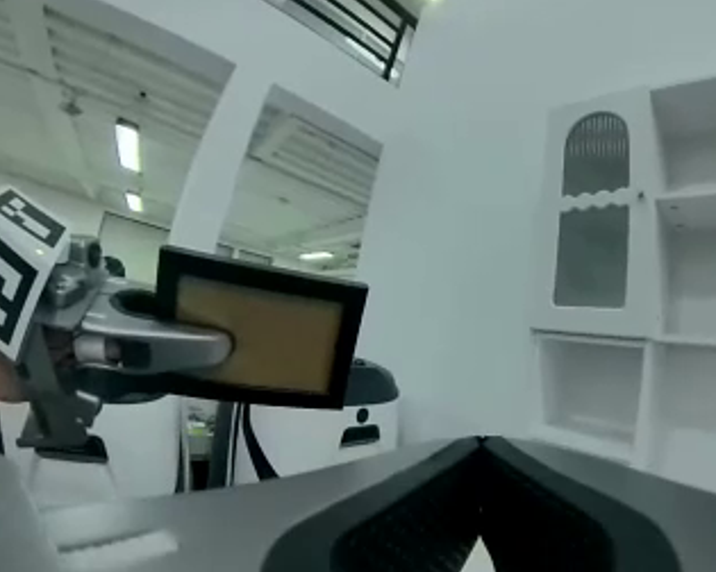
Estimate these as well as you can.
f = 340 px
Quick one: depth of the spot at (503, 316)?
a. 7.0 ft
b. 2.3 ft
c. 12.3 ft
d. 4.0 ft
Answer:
d
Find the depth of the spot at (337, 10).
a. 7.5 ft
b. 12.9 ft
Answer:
a
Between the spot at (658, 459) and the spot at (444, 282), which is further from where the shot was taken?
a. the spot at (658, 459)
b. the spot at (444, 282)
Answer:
b
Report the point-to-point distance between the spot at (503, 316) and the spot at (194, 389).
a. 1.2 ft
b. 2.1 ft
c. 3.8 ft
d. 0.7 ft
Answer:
c
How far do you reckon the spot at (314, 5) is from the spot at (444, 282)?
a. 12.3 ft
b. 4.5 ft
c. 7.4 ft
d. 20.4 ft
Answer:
c
